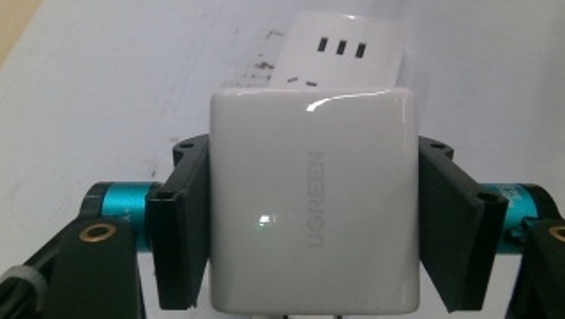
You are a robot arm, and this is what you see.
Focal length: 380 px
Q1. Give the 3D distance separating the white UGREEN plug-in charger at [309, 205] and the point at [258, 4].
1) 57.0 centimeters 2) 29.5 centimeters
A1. 2

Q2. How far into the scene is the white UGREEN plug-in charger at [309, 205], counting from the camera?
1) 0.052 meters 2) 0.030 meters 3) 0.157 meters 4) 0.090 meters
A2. 4

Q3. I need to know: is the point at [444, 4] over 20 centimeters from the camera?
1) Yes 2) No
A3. 1

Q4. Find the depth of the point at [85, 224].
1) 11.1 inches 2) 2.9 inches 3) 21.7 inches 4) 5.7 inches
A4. 2

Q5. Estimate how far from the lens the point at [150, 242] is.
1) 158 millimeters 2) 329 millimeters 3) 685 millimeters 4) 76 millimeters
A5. 4

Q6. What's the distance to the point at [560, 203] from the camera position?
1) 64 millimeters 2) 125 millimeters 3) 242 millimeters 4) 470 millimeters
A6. 3

